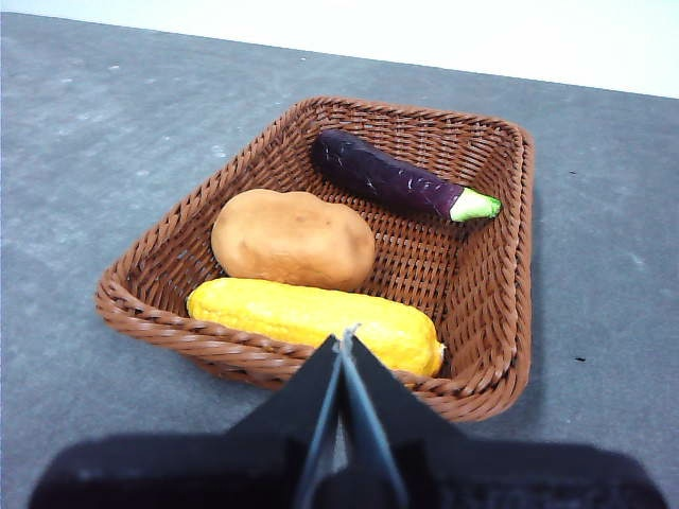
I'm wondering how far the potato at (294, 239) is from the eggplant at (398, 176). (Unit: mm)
119 millimetres.
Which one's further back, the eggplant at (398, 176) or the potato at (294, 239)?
The eggplant.
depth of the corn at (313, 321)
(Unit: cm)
22.0 centimetres.
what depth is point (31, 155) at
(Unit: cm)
43.5 centimetres.
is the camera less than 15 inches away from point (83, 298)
Yes.
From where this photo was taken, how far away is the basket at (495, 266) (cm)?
24.9 centimetres.
